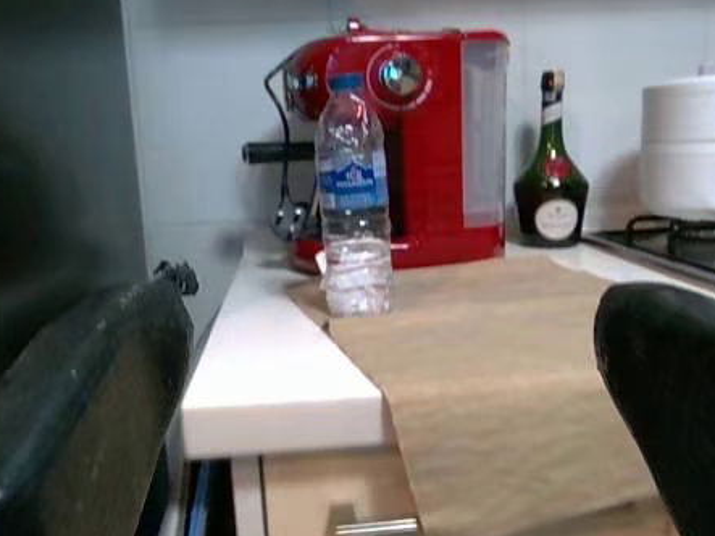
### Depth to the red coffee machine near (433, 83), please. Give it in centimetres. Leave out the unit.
71.9

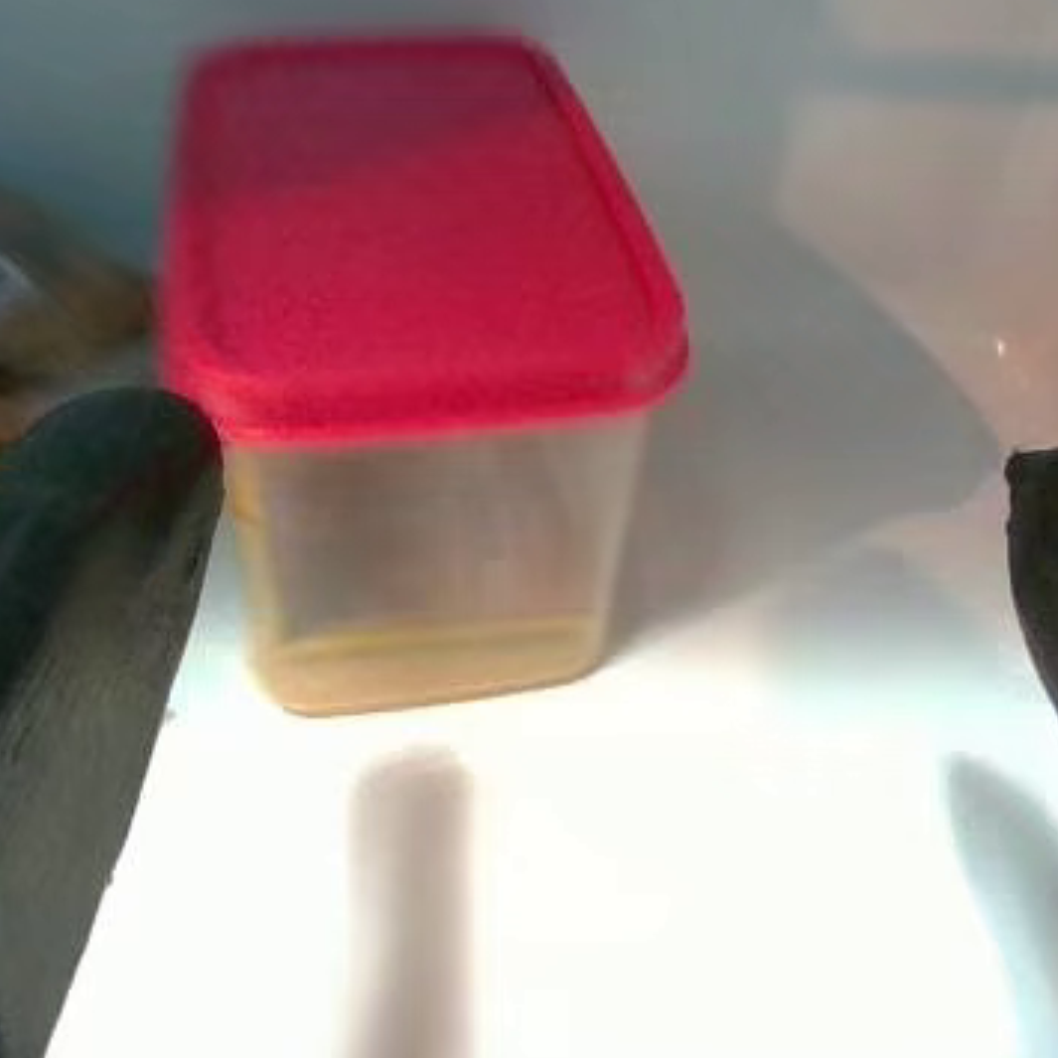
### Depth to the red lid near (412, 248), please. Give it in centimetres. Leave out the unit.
15.1

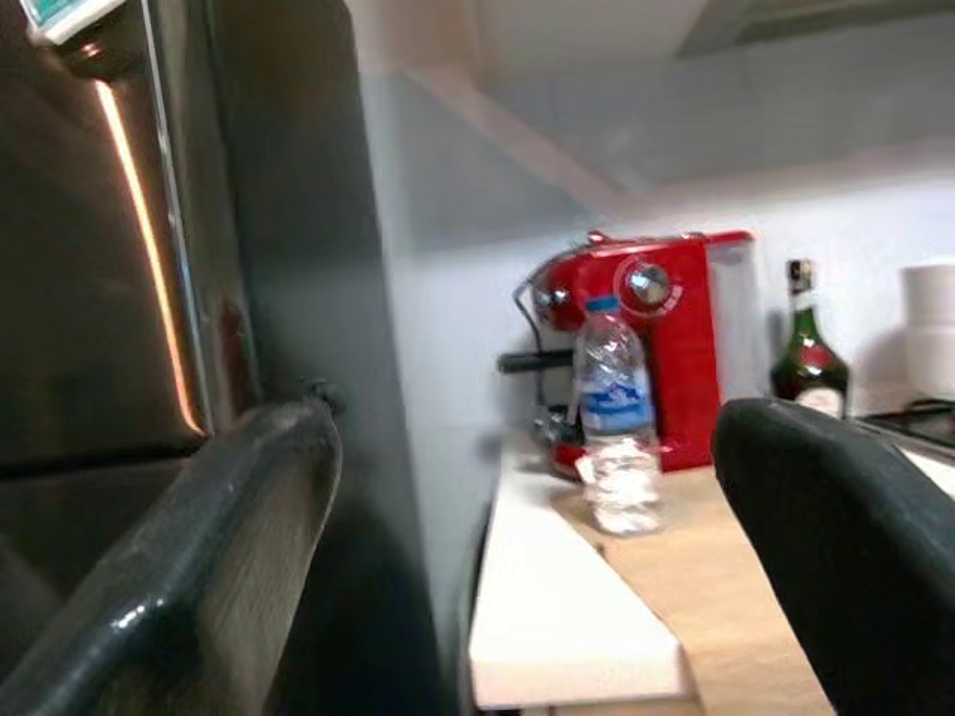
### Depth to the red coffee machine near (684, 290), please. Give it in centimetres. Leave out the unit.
67.5

